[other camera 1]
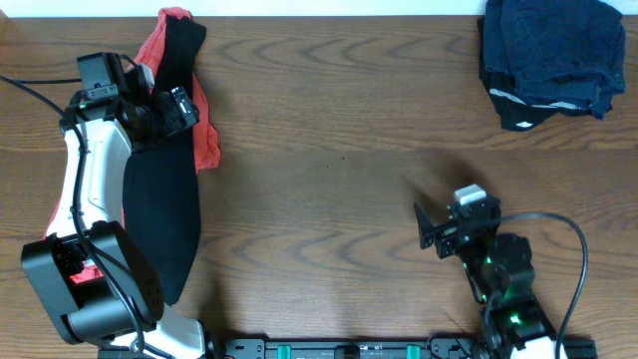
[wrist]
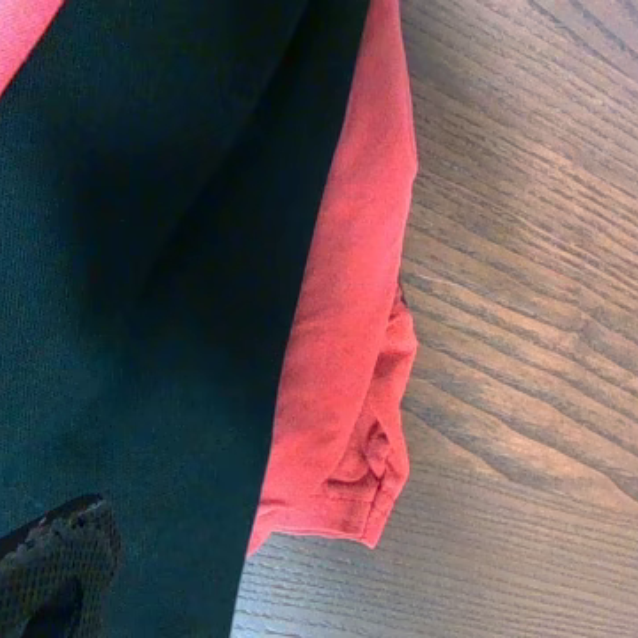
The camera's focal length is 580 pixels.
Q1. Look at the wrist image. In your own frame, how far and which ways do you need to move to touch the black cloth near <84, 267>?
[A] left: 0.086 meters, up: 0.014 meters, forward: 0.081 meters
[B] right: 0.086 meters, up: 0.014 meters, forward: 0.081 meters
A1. A

